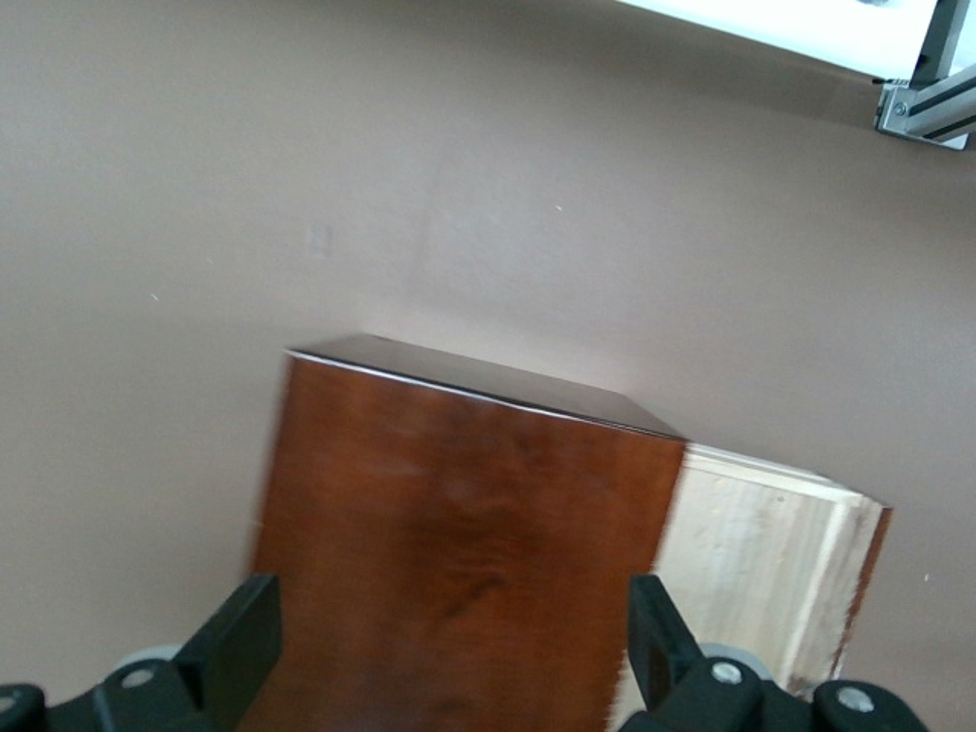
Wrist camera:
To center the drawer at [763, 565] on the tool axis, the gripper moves 23.1 cm to the right and 12.2 cm down.
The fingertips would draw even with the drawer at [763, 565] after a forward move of 30.6 cm.
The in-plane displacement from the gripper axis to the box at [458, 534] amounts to 1.2 cm to the left and 5.9 cm down.
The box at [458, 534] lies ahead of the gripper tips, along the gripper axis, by 20.7 cm.
